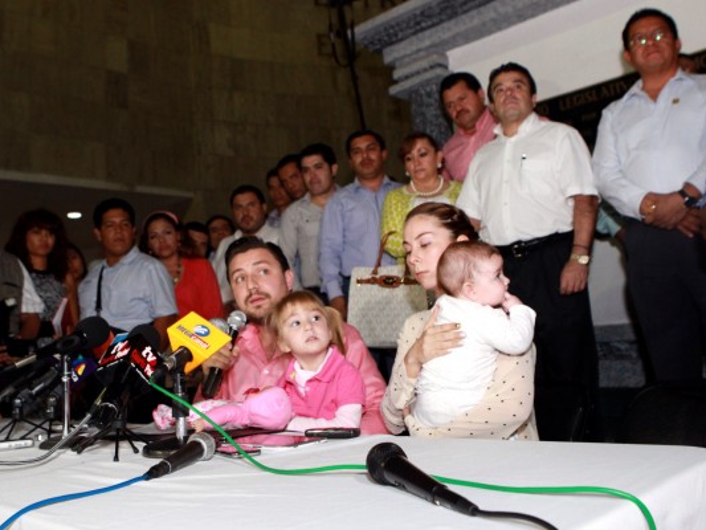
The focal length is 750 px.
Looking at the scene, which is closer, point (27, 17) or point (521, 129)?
point (521, 129)

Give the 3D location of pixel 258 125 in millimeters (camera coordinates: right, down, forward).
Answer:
(-1249, -1856, 9934)

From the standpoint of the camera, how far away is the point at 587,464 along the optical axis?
1.12 meters

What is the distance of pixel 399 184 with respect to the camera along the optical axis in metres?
4.10

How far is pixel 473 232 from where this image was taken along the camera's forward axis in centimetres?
212

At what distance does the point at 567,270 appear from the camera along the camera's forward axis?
304 centimetres

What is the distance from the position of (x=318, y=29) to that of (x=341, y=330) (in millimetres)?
8993

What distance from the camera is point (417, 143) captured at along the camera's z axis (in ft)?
11.7

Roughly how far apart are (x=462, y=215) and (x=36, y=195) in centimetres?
768

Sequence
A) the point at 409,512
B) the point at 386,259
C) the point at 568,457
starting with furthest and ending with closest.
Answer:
the point at 386,259
the point at 568,457
the point at 409,512

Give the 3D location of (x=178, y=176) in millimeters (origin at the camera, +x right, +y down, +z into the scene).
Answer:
(-2206, -1111, 9411)

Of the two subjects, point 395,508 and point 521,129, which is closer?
point 395,508

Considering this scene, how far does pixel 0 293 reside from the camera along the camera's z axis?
12.5 feet

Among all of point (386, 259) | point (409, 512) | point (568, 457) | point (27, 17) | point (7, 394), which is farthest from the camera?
point (27, 17)

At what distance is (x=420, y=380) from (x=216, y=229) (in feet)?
14.6

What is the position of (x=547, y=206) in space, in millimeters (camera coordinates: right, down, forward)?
(812, -246, 3151)

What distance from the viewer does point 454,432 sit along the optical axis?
1.77 m

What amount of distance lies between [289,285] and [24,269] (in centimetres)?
206

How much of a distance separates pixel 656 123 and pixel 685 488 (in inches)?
92.5

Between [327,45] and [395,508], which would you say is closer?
[395,508]

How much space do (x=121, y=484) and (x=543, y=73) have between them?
350 cm

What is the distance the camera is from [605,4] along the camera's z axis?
381 centimetres

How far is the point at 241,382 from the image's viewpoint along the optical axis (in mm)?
2422
